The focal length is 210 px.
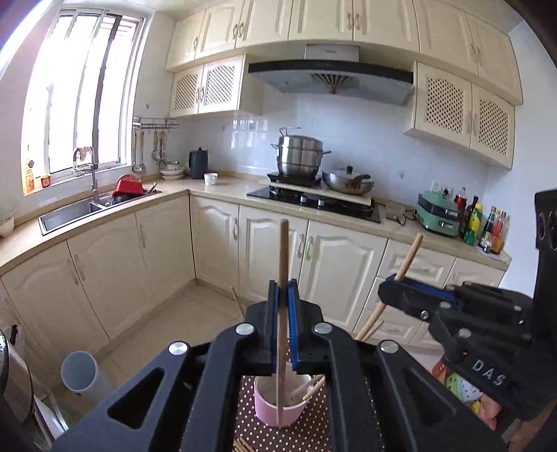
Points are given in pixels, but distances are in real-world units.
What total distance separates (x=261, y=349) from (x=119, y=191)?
1374mm

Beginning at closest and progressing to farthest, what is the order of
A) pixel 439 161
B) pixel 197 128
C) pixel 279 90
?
pixel 439 161, pixel 279 90, pixel 197 128

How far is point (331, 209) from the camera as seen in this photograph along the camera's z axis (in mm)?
1103

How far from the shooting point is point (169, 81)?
4.366ft

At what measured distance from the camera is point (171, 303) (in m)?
1.339

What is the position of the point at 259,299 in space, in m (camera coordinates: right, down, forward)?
(-0.139, 0.442, 1.393)

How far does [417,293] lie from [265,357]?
9.6cm

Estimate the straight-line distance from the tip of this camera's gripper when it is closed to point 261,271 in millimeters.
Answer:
1185

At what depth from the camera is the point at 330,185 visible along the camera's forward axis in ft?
3.806

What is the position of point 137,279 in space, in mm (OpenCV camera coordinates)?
(-833, 264, 1031)

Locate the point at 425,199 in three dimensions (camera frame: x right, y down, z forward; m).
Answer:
(0.816, -0.193, 1.001)

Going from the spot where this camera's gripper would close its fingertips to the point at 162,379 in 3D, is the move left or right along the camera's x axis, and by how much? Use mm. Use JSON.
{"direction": "left", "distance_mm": 36}

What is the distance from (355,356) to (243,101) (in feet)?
5.143

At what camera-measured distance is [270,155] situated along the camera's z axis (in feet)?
5.350

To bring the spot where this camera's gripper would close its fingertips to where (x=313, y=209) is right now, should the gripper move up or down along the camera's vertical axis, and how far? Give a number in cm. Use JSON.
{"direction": "up", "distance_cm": 15.7}

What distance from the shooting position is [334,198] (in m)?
1.087

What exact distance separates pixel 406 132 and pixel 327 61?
67.4 cm

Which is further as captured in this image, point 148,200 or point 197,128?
point 197,128

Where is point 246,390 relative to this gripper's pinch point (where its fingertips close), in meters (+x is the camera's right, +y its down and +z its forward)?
(-0.060, 0.247, 0.176)

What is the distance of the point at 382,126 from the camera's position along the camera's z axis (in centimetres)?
122.0

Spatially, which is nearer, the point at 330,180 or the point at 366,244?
the point at 366,244

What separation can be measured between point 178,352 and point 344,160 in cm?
154.2

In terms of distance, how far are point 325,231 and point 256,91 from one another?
3.841ft

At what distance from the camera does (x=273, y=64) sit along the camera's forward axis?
0.896m

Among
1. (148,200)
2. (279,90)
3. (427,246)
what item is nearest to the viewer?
(427,246)

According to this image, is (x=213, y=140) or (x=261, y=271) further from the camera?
(x=213, y=140)

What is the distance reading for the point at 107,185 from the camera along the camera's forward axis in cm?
115.7
